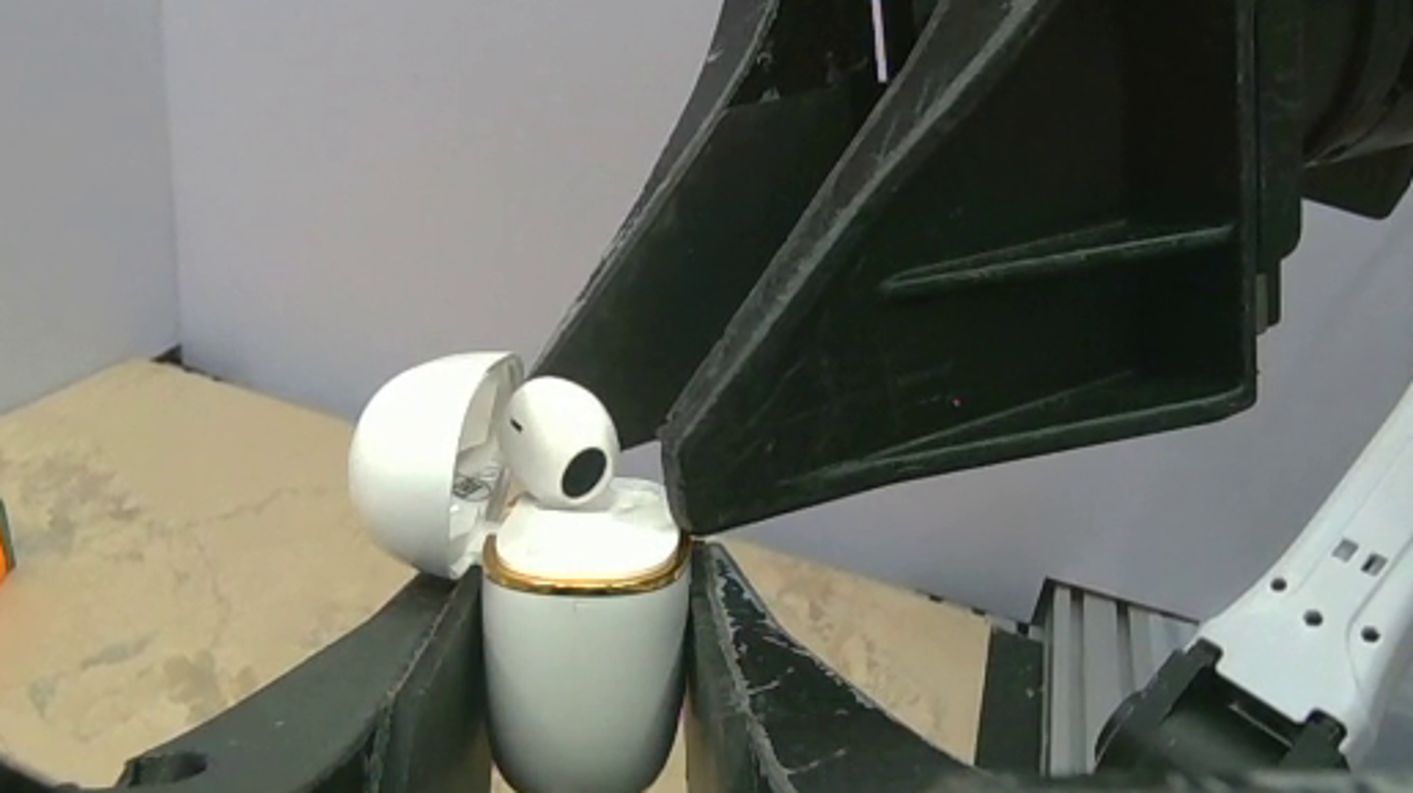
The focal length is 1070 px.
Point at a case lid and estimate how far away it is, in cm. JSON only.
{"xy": [423, 462], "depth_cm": 10.6}
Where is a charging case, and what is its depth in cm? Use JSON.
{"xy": [583, 585], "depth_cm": 10.6}
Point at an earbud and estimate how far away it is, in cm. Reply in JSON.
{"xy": [558, 429], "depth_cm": 12.0}
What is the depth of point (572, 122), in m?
0.732
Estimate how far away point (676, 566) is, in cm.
11.2
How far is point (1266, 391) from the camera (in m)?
0.641
